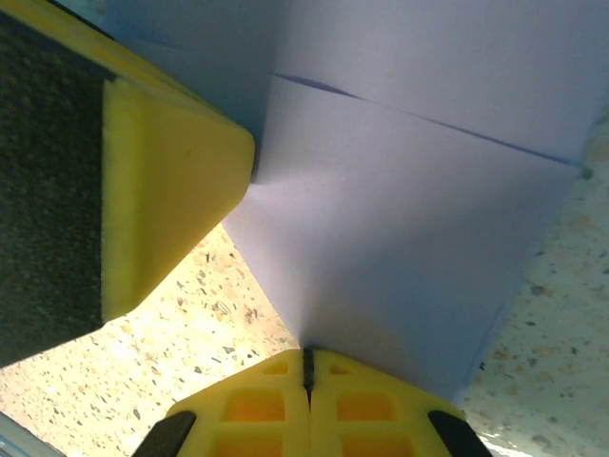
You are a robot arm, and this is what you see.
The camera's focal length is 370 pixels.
For the spot at pixel [112, 355] versus the spot at pixel [83, 44], the deeper object is the spot at pixel [112, 355].
Behind the spot at pixel [374, 40], at a greater camera distance, sits the spot at pixel [123, 439], by 9 cm.
Measured from the camera, the spot at pixel [134, 37] is 8 cm away.
